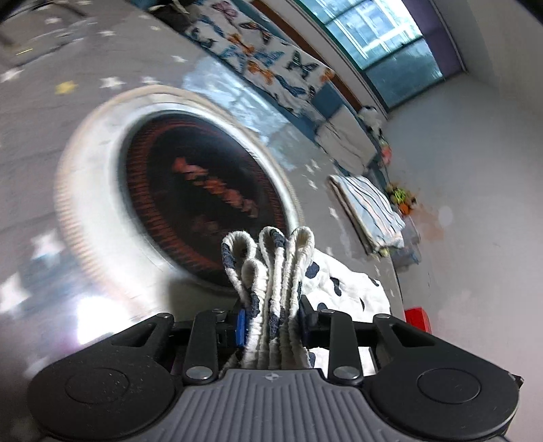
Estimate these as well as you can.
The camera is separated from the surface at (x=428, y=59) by 205 centimeters.
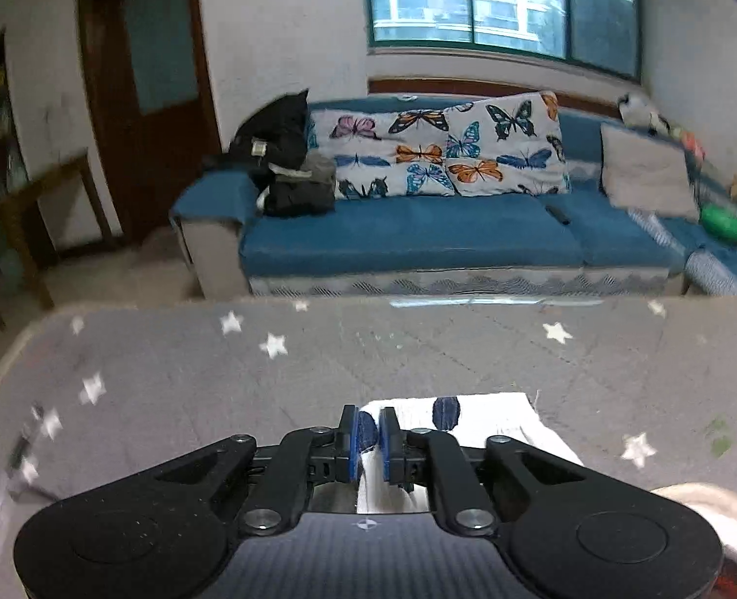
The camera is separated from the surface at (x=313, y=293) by 115 centimeters.
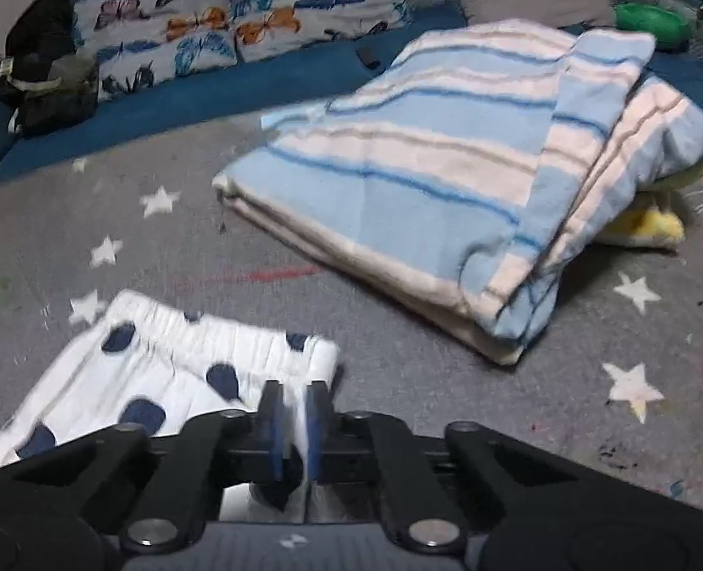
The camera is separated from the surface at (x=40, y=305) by 24 centimeters.
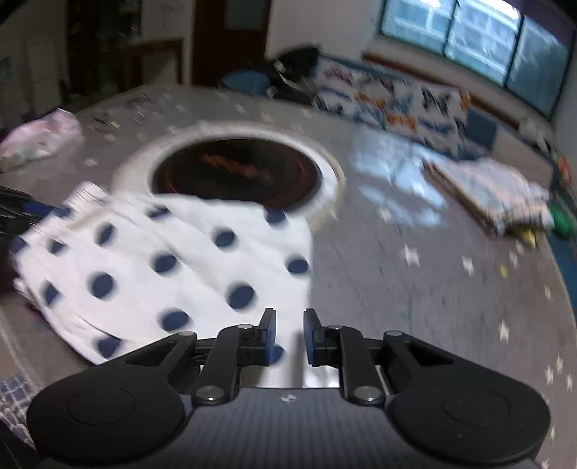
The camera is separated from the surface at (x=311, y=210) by 30 centimeters.
